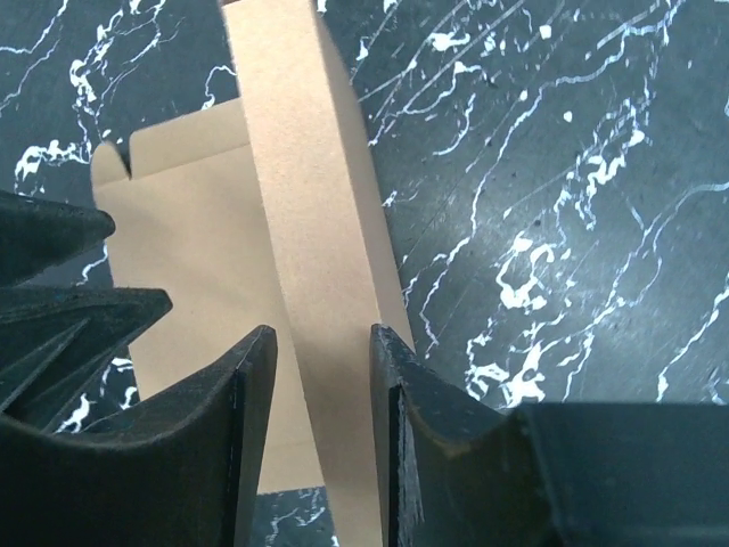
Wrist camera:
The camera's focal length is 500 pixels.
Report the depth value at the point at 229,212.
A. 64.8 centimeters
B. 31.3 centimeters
B.

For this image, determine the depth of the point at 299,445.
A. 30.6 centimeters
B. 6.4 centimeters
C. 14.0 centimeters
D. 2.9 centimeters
A.

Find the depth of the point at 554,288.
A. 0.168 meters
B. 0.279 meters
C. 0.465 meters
B.

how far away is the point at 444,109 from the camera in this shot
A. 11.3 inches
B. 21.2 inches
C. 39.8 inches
A.

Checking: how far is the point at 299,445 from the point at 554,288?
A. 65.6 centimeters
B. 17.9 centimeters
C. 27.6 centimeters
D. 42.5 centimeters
B.

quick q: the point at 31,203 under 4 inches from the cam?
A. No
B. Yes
A.

